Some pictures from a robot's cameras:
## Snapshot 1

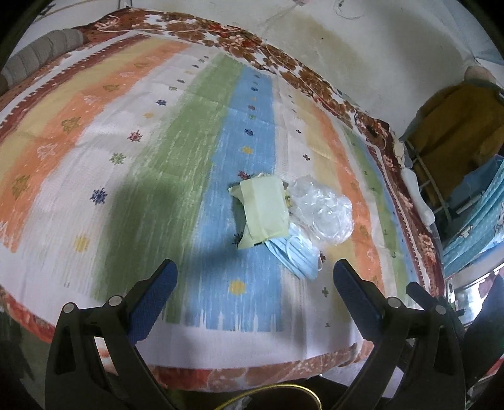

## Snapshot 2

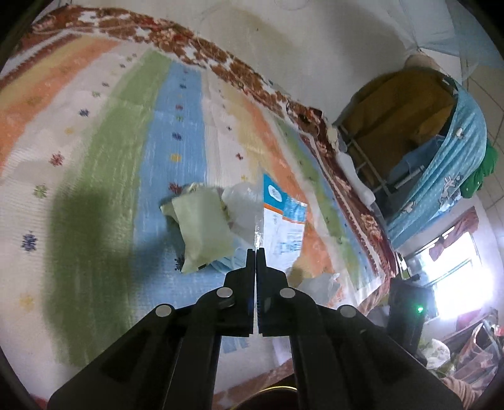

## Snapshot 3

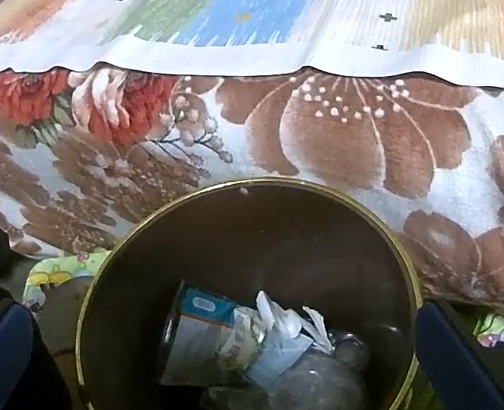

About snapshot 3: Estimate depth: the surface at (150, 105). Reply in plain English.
I'd estimate 412 mm.
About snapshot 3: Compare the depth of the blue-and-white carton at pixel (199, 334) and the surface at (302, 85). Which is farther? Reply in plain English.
The blue-and-white carton at pixel (199, 334) is farther.
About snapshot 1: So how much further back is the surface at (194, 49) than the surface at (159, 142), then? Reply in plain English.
That's about 242 mm.
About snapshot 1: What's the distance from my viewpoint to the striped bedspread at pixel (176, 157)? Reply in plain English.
The striped bedspread at pixel (176, 157) sits about 259 mm away.
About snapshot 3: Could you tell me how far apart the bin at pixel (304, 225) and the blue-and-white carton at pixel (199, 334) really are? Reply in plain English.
Approximately 152 mm.
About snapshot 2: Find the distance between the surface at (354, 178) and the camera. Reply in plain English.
Roughly 1082 mm from the viewpoint.
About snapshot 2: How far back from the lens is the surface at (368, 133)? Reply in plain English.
The surface at (368, 133) sits about 1133 mm away.
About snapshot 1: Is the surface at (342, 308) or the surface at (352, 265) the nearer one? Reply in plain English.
The surface at (342, 308) is in front.
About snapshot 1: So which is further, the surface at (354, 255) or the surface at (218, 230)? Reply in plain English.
The surface at (354, 255) is further away.
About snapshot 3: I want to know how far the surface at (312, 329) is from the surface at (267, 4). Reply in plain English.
Around 333 mm.
